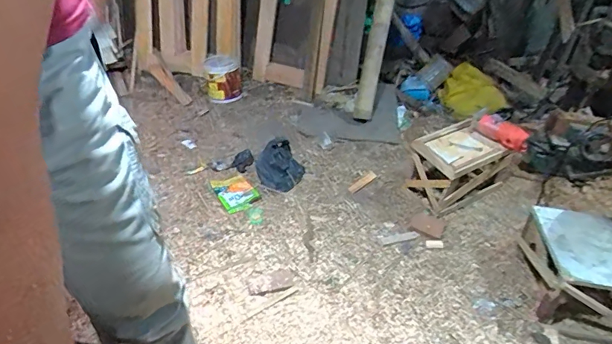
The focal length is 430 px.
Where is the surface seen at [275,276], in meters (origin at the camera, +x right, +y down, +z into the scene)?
(-0.097, 0.327, 1.357)

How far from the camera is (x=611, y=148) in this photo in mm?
1755

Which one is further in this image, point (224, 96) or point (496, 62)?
point (496, 62)

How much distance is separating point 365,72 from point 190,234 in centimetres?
123.9

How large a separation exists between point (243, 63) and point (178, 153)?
2.609 feet

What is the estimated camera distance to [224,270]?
137.8cm

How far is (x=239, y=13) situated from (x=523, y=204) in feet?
5.64

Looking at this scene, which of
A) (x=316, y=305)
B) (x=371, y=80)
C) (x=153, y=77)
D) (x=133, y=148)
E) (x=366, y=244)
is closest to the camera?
(x=133, y=148)

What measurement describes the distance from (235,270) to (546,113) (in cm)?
182.0

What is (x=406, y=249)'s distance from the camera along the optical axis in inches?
60.00

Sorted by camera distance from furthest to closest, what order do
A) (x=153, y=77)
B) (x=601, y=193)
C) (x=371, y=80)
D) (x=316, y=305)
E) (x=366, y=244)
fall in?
(x=153, y=77)
(x=371, y=80)
(x=601, y=193)
(x=366, y=244)
(x=316, y=305)

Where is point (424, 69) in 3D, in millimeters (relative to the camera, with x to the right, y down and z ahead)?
(648, -562, 2382)

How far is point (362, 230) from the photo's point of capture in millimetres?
1597

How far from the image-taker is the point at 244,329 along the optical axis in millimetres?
1183

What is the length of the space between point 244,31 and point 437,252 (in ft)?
5.36

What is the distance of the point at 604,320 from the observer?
51.23 inches

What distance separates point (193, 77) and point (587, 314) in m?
2.08

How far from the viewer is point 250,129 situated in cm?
206.8

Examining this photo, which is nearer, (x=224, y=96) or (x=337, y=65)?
(x=224, y=96)

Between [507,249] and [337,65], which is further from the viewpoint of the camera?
[337,65]

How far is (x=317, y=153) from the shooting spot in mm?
1977

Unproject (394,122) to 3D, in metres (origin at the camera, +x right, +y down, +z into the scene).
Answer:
(0.465, -0.259, 2.268)

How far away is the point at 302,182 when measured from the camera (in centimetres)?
179.0
